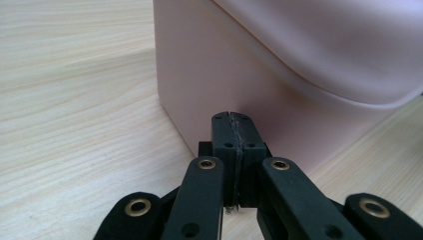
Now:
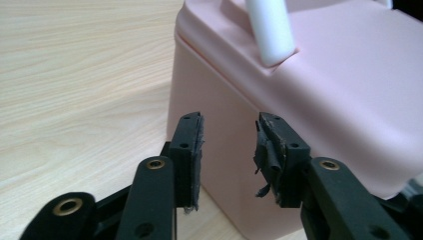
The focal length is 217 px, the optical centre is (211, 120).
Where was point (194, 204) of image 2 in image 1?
on the gripper
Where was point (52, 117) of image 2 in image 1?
[86, 184]
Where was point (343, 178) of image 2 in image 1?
on the gripper
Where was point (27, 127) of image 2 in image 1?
[53, 202]
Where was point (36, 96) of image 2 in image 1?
[68, 149]
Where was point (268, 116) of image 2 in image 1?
on the gripper
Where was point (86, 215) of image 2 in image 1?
on the gripper
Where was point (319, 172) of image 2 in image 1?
on the gripper
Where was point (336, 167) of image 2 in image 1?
on the gripper
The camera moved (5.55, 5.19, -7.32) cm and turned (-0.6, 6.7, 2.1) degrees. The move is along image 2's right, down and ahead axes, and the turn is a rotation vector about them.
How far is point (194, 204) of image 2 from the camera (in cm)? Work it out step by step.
Match in image 1: it moves with the camera, so can't triangulate
Depth by eye ≈ 8.1 cm
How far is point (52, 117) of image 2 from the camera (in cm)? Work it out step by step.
Match in image 1: (86, 184)
Lens distortion: small
Corrected for the turn = (86, 184) rotated by (0.6, -6.7, -2.1) degrees = (53, 192)
Parallax in y = 192 - 117 = 75 px
Pixels from centre = 192 - 120 = 72 px
Depth = (focal length * move down - pixels from centre * move ahead) / parallax = (217 * 5.19 - 72 * (-7.32)) / 75 = (1126.23 - (-527.04)) / 75 = 1653.27 / 75 = 22.0 cm
